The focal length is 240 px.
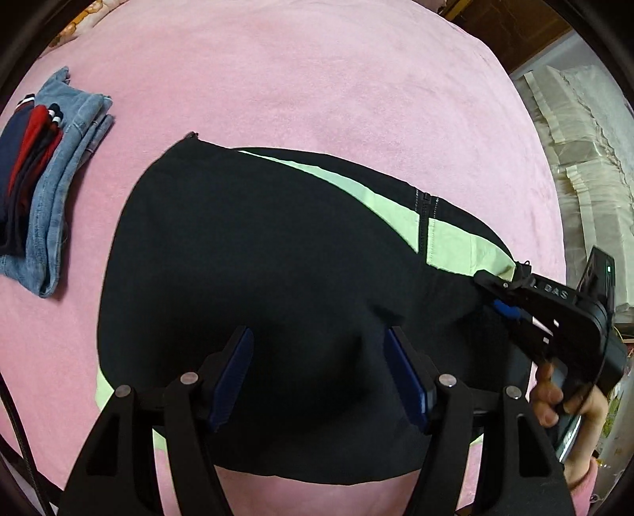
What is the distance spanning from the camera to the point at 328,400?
15.5cm

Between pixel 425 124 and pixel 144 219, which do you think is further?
pixel 425 124

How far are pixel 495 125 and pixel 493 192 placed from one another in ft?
0.73

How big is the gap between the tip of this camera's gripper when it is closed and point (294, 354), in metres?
0.04

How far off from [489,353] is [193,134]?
364 mm

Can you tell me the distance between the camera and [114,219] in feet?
0.58

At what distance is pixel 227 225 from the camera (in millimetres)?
172

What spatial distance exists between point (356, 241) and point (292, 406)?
13.3 centimetres

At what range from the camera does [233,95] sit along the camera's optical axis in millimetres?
226

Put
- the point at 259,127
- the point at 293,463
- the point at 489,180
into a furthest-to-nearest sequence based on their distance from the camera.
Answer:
the point at 489,180
the point at 259,127
the point at 293,463

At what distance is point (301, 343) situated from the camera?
16.3 centimetres

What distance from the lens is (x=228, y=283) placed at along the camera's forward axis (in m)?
0.16

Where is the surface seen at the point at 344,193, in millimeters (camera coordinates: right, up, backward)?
(24, 65, -201)

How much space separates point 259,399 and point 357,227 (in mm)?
150

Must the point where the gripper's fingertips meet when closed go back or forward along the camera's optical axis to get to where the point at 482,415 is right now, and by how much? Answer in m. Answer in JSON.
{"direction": "back", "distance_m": 0.073}

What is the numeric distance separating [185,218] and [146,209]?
0.155ft

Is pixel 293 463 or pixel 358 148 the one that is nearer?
pixel 293 463

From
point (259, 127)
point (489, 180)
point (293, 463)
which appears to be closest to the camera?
point (293, 463)

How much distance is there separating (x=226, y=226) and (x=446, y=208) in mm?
223

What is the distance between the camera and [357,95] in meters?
0.27

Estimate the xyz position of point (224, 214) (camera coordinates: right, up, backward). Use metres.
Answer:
(-0.069, 0.042, -0.173)

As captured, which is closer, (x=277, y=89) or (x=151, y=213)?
(x=151, y=213)

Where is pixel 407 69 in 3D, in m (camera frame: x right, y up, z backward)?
(0.170, 0.368, -0.313)

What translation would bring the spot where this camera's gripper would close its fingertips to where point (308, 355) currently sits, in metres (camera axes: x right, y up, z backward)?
(-0.005, -0.024, -0.031)

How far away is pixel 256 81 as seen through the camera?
0.773 feet

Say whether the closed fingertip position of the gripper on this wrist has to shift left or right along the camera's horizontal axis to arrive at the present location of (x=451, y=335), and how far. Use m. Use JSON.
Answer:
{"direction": "right", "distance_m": 0.121}

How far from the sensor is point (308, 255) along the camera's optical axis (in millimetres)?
175
